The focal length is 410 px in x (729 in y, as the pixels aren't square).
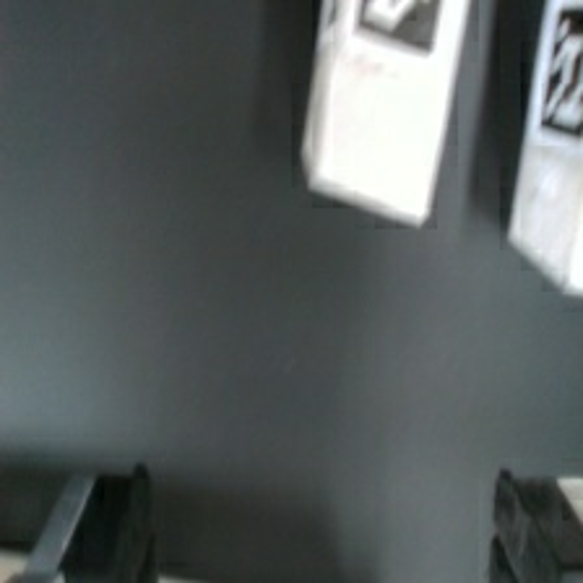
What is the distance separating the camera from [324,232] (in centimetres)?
13.7

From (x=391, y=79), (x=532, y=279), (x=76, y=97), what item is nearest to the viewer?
(x=391, y=79)

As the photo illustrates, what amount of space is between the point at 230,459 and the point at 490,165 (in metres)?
0.106

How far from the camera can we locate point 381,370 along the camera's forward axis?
0.484 ft

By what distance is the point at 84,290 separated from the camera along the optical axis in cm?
13.5

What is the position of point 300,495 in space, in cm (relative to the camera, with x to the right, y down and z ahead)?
(0.2, 4.4, 15.4)

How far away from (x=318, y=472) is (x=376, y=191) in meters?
0.072

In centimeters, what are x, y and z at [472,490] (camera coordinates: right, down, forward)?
(6.8, 4.4, 15.9)

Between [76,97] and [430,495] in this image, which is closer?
[76,97]

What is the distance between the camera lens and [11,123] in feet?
0.408

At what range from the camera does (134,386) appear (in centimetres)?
14.2

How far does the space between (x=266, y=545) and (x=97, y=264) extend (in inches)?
3.26

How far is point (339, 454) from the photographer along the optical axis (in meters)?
0.152

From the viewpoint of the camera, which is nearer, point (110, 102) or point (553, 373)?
point (110, 102)

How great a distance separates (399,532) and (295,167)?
90 millimetres

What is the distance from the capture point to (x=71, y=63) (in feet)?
0.403

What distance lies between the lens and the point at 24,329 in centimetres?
13.6

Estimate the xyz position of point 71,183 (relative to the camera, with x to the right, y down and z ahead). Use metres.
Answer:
(-0.070, -0.018, 0.129)

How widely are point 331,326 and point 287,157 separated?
0.037 meters

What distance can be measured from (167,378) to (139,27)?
64 millimetres

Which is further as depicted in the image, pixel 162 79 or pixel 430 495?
pixel 430 495

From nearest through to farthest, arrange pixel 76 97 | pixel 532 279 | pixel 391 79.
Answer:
pixel 391 79, pixel 76 97, pixel 532 279

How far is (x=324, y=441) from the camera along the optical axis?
0.151 meters
